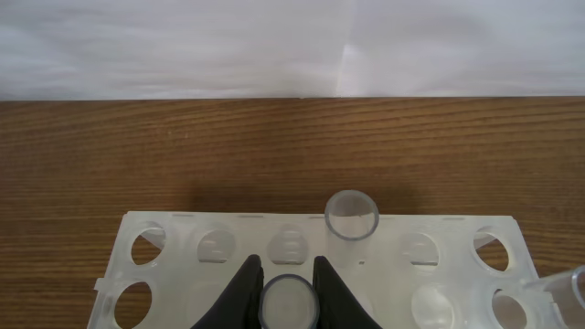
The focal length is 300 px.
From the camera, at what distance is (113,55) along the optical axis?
0.836ft

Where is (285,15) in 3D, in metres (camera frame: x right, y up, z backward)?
(-0.001, 0.112, -0.221)

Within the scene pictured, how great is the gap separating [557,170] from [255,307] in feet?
0.97

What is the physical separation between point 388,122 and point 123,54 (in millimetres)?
244

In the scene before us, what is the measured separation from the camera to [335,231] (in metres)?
0.13

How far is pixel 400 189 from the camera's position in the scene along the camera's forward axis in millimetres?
244

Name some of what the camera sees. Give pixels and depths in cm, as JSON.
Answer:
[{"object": "test tube", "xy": [352, 216], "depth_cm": 13.7}]

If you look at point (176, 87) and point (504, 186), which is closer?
point (504, 186)

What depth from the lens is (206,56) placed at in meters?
0.25

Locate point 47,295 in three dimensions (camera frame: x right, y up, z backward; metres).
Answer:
(-0.168, -0.092, -0.206)

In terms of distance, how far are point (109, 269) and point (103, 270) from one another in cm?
10.6

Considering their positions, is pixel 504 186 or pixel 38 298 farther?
pixel 504 186

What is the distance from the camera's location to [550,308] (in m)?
0.11

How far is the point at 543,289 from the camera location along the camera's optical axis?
0.12 metres

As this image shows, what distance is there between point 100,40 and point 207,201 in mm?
160

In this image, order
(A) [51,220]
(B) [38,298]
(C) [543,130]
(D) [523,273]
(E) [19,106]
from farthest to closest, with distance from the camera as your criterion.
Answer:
(E) [19,106]
(C) [543,130]
(A) [51,220]
(B) [38,298]
(D) [523,273]

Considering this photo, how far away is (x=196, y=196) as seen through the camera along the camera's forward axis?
0.24m

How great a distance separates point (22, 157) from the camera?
26.7 cm
